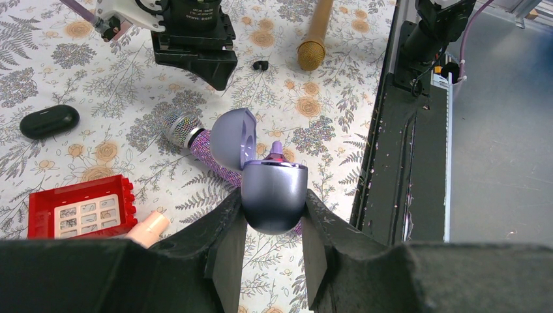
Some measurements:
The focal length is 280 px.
**Question:** how much behind the spot at 367,81 is the spot at 537,76
**Answer:** 8.1 centimetres

**Question:** how much behind the spot at 65,79 is the spot at 490,122
**Answer:** 9.2 centimetres

**Question:** Looking at this photo, what's the depth of the spot at 430,73?
**Answer:** 54.7 centimetres

**Question:** Could you estimate how far the spot at 503,197 is from the camera?
**Answer:** 44.4 centimetres

**Question:** Find the distance between the spot at 473,42 and the camera.
**Answer:** 62.2 centimetres

**Question:** If you stretched a string from the spot at 430,73 straight to the spot at 367,81, how long would it be?
**Answer:** 14.0 centimetres

**Question:** What's the distance between the spot at 490,122 and the spot at 503,197?
**Answer:** 15.4 centimetres

